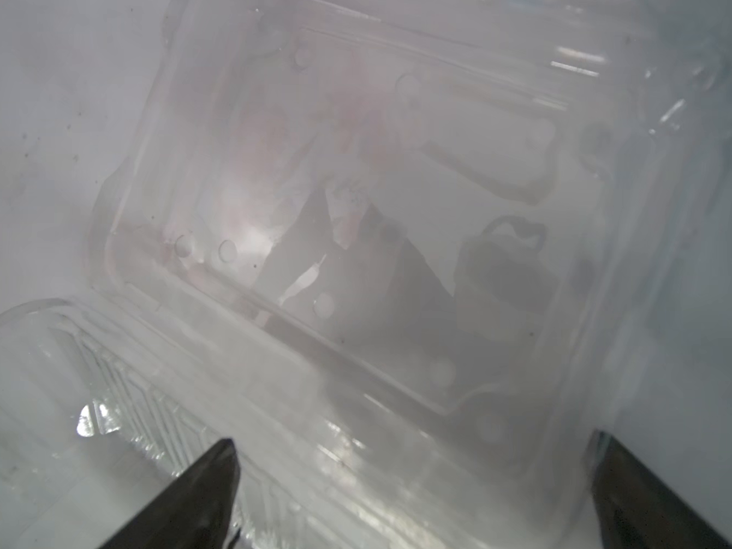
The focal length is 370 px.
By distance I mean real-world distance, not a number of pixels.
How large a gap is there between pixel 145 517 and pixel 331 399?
0.06m

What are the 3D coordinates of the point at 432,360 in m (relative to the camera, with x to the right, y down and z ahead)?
(0.021, 0.025, 0.114)

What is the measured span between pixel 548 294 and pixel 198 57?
6.17 inches

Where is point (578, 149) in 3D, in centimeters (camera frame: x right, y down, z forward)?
(6.2, -3.4, 9.9)

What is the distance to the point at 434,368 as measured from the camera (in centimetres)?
11.4

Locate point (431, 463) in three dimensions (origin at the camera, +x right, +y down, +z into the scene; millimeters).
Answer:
(21, 54, 113)

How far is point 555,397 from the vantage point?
0.10 metres

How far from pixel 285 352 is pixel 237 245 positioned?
0.136 ft

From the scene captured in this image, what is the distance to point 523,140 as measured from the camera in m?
0.10

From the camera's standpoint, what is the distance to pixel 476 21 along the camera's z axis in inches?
4.39

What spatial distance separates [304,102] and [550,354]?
114 millimetres

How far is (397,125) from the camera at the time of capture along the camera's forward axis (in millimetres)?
120

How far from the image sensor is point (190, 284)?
0.15 meters

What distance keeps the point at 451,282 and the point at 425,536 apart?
7.2 centimetres

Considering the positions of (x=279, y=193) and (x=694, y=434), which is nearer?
(x=694, y=434)

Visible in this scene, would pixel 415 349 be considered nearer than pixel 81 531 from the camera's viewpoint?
Yes

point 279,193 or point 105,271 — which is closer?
point 279,193

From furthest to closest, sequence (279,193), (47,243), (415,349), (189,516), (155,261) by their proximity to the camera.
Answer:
1. (47,243)
2. (155,261)
3. (279,193)
4. (415,349)
5. (189,516)

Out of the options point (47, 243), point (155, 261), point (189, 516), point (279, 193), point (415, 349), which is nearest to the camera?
point (189, 516)

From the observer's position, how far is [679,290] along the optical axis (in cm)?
8.9

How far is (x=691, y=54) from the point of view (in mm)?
89

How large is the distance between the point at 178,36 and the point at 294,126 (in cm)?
7.0

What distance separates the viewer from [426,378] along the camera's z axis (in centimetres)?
11.4
